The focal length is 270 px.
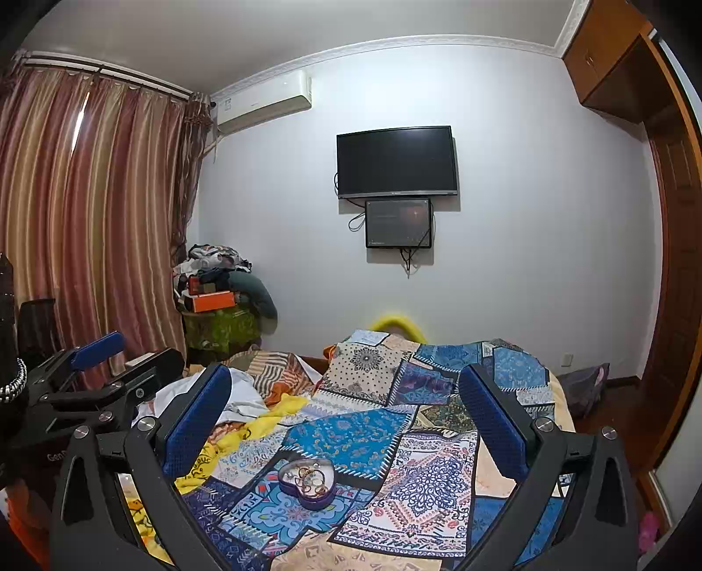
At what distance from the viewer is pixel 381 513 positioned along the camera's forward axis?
283mm

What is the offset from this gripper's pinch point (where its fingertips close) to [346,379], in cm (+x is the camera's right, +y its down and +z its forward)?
(1.4, 24.5, 70.2)

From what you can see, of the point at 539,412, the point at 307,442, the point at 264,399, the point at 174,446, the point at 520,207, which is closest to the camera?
the point at 174,446

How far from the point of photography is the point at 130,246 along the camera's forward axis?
4.811ft

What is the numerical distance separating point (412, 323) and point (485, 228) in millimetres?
754

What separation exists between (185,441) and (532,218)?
179.7cm

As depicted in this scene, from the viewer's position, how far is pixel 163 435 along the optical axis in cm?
6.3

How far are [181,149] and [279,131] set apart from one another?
0.909 meters

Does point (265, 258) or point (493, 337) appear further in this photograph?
point (265, 258)

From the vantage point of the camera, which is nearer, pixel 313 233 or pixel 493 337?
pixel 493 337

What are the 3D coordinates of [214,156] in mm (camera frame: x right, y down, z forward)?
(-1150, -1204, 2030)

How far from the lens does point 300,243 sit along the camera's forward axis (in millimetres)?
1856

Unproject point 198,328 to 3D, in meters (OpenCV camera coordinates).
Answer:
(-0.997, 0.265, 1.690)

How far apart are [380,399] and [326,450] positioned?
320 millimetres

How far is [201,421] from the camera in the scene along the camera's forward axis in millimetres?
81

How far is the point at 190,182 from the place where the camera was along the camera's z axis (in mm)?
1963

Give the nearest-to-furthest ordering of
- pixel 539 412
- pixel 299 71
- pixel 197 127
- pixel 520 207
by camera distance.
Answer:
pixel 539 412 → pixel 520 207 → pixel 299 71 → pixel 197 127

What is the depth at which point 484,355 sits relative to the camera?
0.894 m

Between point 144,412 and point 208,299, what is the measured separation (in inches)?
37.13

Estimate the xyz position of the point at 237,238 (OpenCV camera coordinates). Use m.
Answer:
(-0.843, -0.416, 2.038)

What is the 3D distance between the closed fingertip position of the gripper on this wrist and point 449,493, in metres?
0.361

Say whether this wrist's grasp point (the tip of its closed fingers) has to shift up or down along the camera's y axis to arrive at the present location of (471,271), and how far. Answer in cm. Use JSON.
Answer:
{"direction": "up", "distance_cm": 15.0}

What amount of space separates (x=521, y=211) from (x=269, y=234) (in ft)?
5.682

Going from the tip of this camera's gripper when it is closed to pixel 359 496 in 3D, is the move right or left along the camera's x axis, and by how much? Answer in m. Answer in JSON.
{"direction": "right", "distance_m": 0.028}

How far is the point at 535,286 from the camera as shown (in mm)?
1367

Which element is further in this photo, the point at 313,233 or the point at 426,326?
the point at 313,233

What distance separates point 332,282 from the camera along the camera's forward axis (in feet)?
5.971
